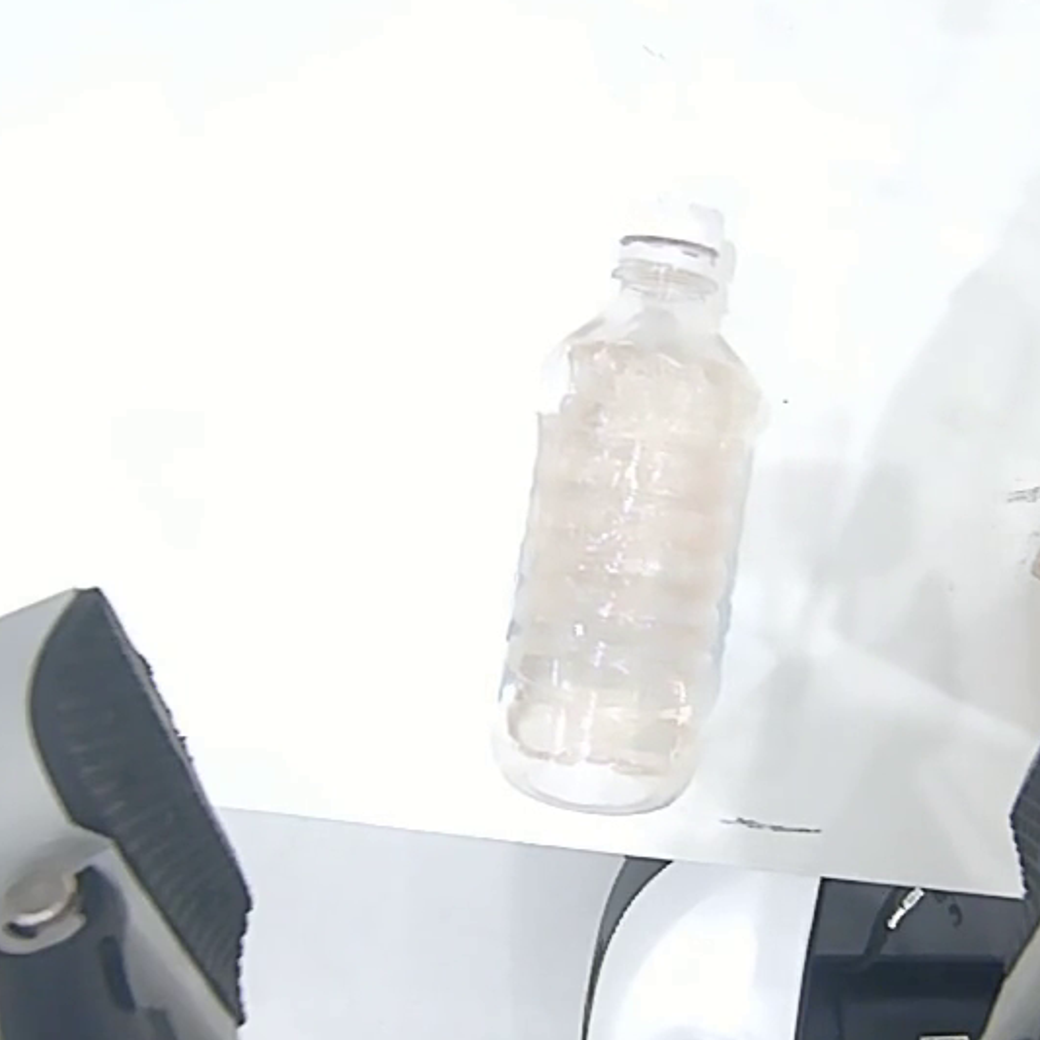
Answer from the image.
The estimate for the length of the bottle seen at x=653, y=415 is 8 inches.
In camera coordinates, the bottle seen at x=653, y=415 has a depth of 10 inches.
